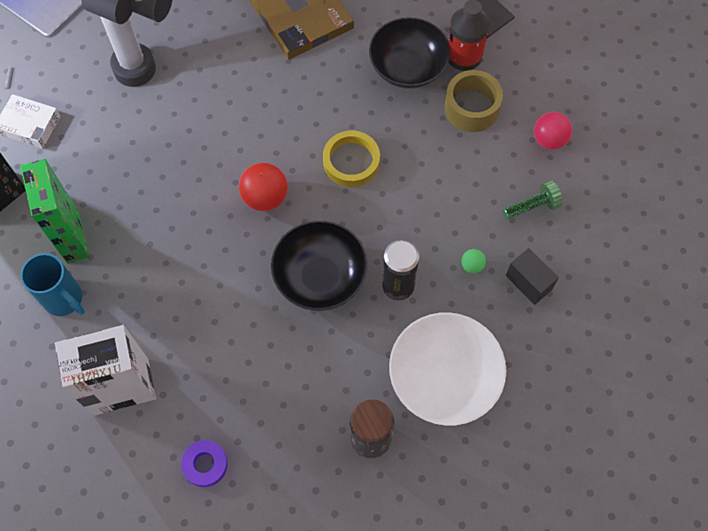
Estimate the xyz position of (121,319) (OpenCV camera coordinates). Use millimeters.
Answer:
(-379, 87, 1529)

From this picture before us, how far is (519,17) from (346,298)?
655 millimetres

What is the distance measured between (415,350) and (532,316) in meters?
0.20

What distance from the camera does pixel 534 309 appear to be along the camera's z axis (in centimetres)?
153.3

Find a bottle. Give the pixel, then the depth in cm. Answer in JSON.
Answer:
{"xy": [468, 36], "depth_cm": 161.7}

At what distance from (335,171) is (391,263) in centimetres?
25.8

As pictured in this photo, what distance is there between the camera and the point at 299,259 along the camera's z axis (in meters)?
1.56

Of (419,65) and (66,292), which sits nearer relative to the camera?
(66,292)

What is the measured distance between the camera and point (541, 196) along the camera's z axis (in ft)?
5.17

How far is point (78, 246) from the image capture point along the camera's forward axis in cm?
152.4

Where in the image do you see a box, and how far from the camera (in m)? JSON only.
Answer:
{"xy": [27, 121], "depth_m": 1.639}

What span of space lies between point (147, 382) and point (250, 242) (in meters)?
0.30

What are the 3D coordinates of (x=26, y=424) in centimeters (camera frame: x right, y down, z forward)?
(-51.2, 24.8, 146.3)

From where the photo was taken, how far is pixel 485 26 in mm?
1620

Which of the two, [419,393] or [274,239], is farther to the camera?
[274,239]

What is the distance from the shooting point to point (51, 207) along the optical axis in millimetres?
1399

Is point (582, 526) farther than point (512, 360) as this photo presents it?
No

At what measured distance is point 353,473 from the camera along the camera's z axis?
1433mm

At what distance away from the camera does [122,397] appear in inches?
56.08
